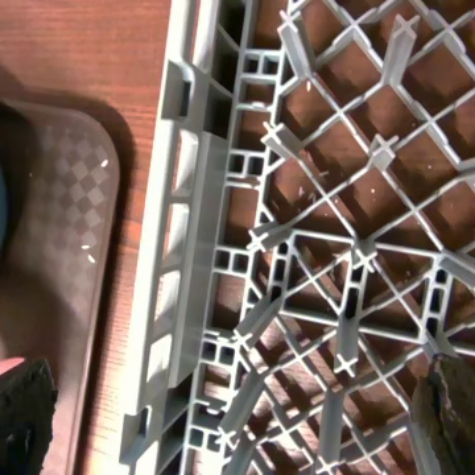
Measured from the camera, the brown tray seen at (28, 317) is 0.365 m away.
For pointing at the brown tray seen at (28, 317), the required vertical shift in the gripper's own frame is down.
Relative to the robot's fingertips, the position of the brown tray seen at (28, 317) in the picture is higher.
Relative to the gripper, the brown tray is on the left.
